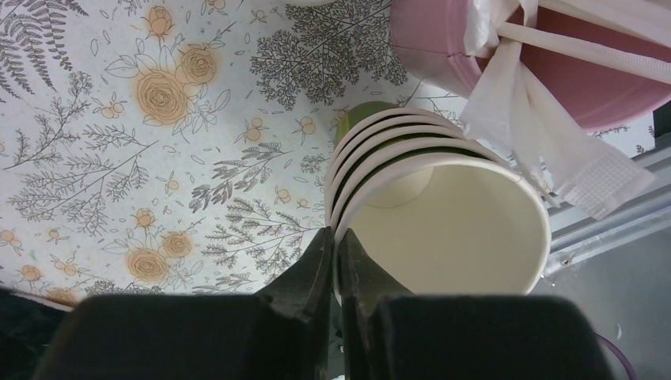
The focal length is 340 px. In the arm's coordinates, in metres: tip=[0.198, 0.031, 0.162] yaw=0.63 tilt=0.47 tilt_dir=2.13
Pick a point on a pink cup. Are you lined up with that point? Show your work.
Pink cup: pixel (607, 96)
Going straight down, the gripper lands at: (333, 141)
Gap right in the image: about 0.123 m
Gap up in the image: about 0.054 m
Image right, in the arm's axes = (cos(yaw), sin(yaw)) = (cos(0.63), sin(0.63)) = (0.808, 0.589)
Image up, in the arm's axes = (-sin(yaw), cos(yaw)) = (-0.589, 0.808)
Move = gap right * image right + gap up * image up = 0.123 * (0.808, 0.589) + 0.054 * (-0.589, 0.808) = (0.068, 0.116) m
Goal = tip + move = (0.198, 0.031) + (0.068, 0.116) = (0.266, 0.147) m
Distance to move = sqrt(0.068^2 + 0.116^2) = 0.134 m
Lined up (within 0.02 m)? 0.134 >= 0.02, so no
